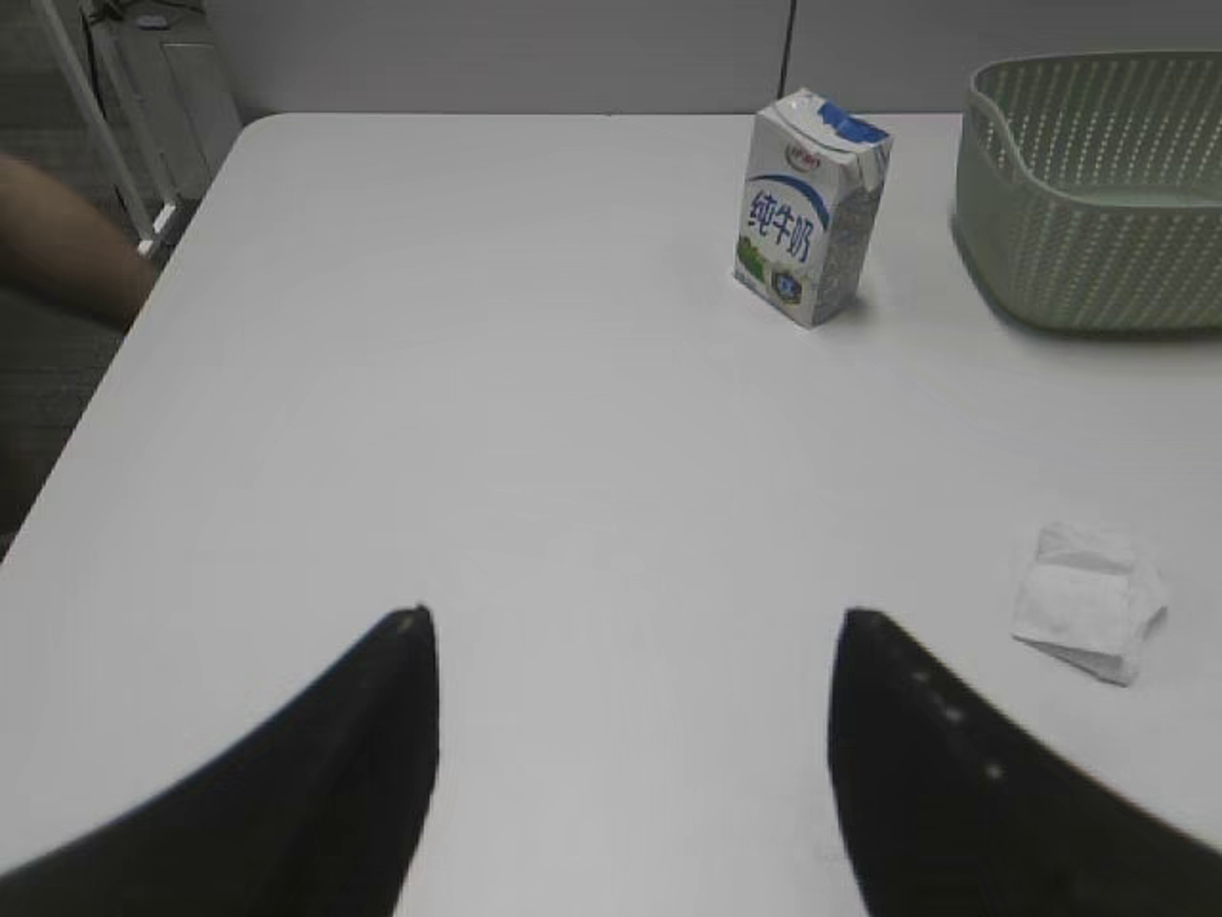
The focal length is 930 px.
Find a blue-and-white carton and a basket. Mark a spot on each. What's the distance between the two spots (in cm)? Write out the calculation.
Blue-and-white carton: at (816, 163), depth ~ 46.1 cm
Basket: at (1058, 195), depth ~ 44.6 cm
Gap across the image ~ 11.2 cm
Depth gap = 46.1 - 44.6 = 1.5 cm
Distance = sqrt(gap across the image**2 + depth gap**2) = sqrt(11.2**2 + 1.5**2) = 11.3 cm
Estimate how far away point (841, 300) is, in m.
0.523
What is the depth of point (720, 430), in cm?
47.1
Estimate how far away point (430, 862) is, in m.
0.333
